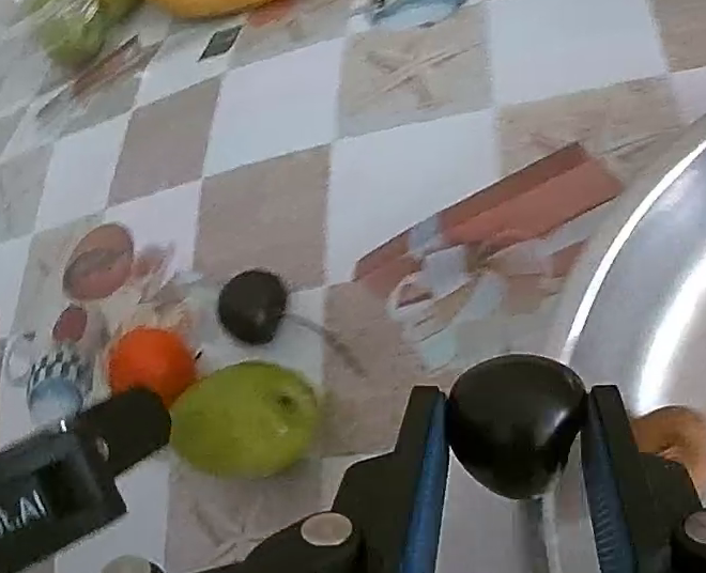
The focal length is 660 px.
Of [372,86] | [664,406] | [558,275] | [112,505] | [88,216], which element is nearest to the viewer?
[112,505]

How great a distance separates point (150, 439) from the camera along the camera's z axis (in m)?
0.167

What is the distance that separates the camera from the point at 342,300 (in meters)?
0.231

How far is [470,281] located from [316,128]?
102 millimetres

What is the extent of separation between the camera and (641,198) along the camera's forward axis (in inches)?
6.35

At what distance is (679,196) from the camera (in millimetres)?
162

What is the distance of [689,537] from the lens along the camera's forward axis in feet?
0.225

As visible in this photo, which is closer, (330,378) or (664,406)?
(664,406)

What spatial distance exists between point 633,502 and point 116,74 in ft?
1.254

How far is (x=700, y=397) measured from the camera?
162 mm

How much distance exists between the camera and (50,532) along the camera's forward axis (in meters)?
0.114

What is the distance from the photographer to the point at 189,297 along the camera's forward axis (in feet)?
0.875

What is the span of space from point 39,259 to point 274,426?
211mm

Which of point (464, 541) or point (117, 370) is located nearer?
point (464, 541)

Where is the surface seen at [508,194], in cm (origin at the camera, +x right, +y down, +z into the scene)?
(5.3, -3.1, 21.7)

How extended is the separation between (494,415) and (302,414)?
0.097m

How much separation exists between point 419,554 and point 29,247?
12.91 inches

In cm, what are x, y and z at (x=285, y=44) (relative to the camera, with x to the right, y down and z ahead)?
(-3.7, -11.6, 30.4)

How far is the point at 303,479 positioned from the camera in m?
0.211

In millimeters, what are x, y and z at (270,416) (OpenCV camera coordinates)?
(-26, 38, 193)

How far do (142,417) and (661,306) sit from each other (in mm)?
146

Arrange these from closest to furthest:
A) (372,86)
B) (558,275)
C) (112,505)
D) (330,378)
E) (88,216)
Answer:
(112,505) → (558,275) → (330,378) → (372,86) → (88,216)

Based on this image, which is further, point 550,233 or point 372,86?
point 372,86
